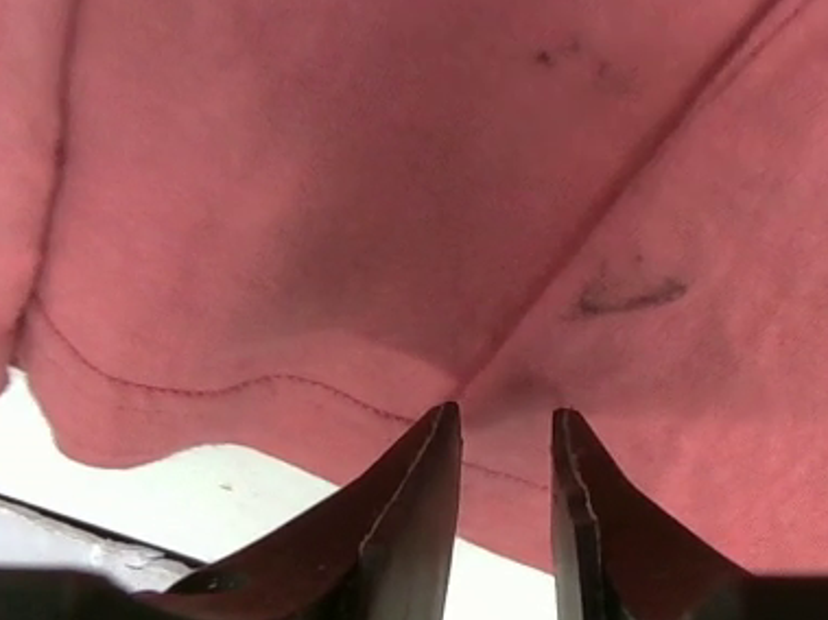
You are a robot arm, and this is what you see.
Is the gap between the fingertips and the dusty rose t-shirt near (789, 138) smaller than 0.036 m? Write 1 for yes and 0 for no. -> 0
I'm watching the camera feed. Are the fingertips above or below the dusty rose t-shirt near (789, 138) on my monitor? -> below
